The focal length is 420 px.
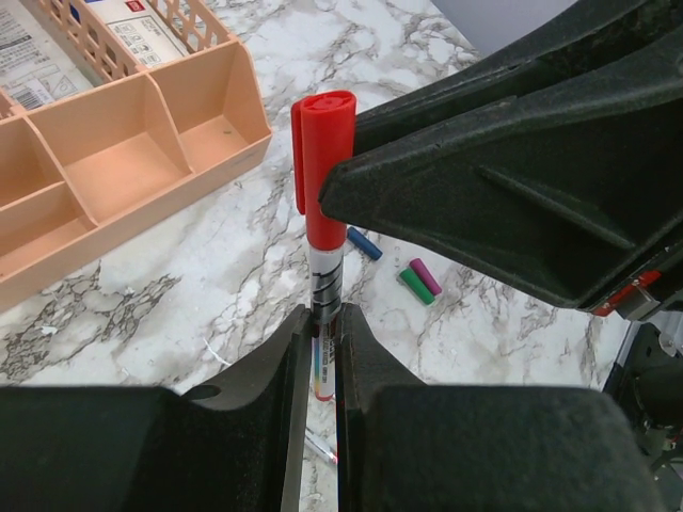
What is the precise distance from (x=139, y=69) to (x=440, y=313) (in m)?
0.324

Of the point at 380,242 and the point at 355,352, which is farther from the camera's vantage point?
the point at 380,242

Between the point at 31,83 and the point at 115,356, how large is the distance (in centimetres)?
21.3

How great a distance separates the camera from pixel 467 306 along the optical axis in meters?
0.431

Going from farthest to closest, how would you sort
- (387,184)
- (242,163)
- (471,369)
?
1. (471,369)
2. (242,163)
3. (387,184)

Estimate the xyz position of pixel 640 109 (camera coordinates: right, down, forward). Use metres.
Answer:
(0.065, -0.034, 0.092)

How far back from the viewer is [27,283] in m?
0.267

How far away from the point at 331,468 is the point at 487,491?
32.3 centimetres

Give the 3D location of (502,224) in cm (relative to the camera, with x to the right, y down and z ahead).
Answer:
(4.1, -1.0, 10.9)

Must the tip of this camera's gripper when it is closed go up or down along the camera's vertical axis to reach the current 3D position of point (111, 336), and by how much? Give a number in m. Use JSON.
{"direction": "down", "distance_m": 0.035}

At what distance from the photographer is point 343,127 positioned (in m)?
0.088

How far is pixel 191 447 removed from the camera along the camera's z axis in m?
0.038

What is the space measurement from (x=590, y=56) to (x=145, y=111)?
0.305 m

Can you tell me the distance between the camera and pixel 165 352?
304mm

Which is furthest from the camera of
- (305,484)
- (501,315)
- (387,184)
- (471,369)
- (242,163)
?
(501,315)

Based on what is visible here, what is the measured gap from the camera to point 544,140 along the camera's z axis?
0.094m

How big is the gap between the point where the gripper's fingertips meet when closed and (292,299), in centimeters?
21.3

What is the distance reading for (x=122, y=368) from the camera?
289 millimetres

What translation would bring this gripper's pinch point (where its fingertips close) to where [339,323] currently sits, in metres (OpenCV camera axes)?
(0.005, 0.001, -0.017)

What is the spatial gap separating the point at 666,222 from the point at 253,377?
102 mm

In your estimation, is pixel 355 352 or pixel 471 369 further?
pixel 471 369

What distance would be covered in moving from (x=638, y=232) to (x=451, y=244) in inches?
1.83

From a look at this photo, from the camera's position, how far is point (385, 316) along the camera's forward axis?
389mm

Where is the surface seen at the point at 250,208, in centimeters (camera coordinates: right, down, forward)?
(-8.5, -4.8, 37.5)

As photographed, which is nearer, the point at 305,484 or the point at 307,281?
the point at 305,484

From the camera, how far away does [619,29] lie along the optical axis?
0.095 meters

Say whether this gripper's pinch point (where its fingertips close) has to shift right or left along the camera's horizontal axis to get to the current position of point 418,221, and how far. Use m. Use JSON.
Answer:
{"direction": "right", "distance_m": 0.025}
